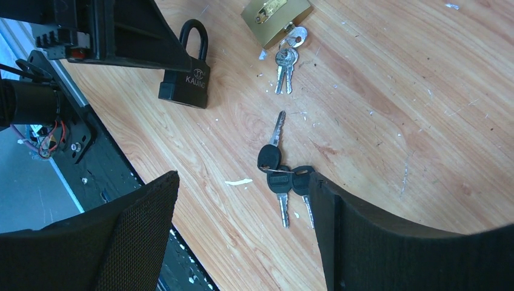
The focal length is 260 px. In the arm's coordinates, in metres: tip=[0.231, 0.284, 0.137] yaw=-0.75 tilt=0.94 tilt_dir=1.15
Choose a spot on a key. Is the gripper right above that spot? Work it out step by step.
Key: at (300, 175)
Going straight down, the gripper lands at: (297, 164)
Offset right in the picture ≈ 0.005 m
Offset up in the picture ≈ -0.010 m
Picture right, in the arm's axes = (cos(yaw), sin(yaw)) = (cos(-0.75), sin(-0.75)) = (0.732, -0.682)
Picture up, in the arm's axes = (-sin(yaw), cos(yaw)) = (0.682, 0.732)
Move = offset right × picture right + offset up × picture up = 0.005 × (0.732, -0.682) + (-0.010) × (0.682, 0.732) = (-0.003, -0.011) m
Goal = tip + move = (0.231, 0.284) + (-0.003, -0.011) = (0.228, 0.273) m
Length of the move = √((-0.003)² + (-0.011)²) = 0.011 m
Lined up (within 0.02 m)? 0.011 < 0.02, so yes
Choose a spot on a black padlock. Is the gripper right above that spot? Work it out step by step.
Black padlock: at (182, 90)
Going straight down, the gripper lands at: (297, 164)
Offset right in the picture ≈ -0.101 m
Offset up in the picture ≈ 0.072 m
Picture right, in the arm's axes = (cos(yaw), sin(yaw)) = (cos(-0.75), sin(-0.75)) = (0.732, -0.682)
Picture up, in the arm's axes = (-sin(yaw), cos(yaw)) = (0.682, 0.732)
Move = offset right × picture right + offset up × picture up = -0.101 × (0.732, -0.682) + 0.072 × (0.682, 0.732) = (-0.025, 0.122) m
Goal = tip + move = (0.231, 0.284) + (-0.025, 0.122) = (0.206, 0.406) m
Length of the move = √((-0.025)² + 0.122²) = 0.125 m
Lined up (within 0.02 m)? 0.125 ≥ 0.02, so no
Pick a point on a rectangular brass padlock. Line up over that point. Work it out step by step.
Rectangular brass padlock: at (268, 15)
Going straight down, the gripper lands at: (297, 164)
Offset right in the picture ≈ -0.022 m
Offset up in the picture ≈ 0.141 m
Picture right, in the arm's axes = (cos(yaw), sin(yaw)) = (cos(-0.75), sin(-0.75)) = (0.732, -0.682)
Picture up, in the arm's axes = (-sin(yaw), cos(yaw)) = (0.682, 0.732)
Move = offset right × picture right + offset up × picture up = -0.022 × (0.732, -0.682) + 0.141 × (0.682, 0.732) = (0.080, 0.118) m
Goal = tip + move = (0.231, 0.284) + (0.080, 0.118) = (0.311, 0.402) m
Length of the move = √(0.080² + 0.118²) = 0.143 m
Lined up before moving (within 0.02 m)? 0.143 ≥ 0.02, so no
